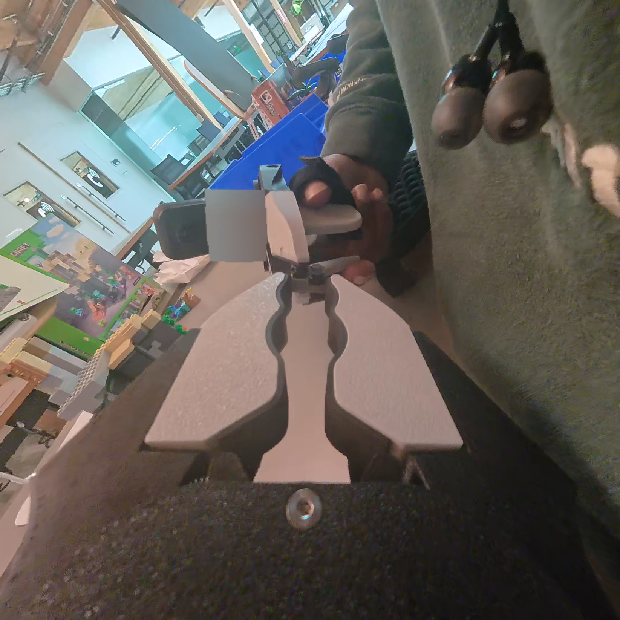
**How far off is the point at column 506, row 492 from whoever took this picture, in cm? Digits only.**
5.7

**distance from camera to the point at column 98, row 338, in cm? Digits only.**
59.1

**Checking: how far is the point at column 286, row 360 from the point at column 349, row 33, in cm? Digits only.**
31.4

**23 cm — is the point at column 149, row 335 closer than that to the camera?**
No

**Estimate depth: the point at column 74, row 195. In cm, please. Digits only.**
474.5

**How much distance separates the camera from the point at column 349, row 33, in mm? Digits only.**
274

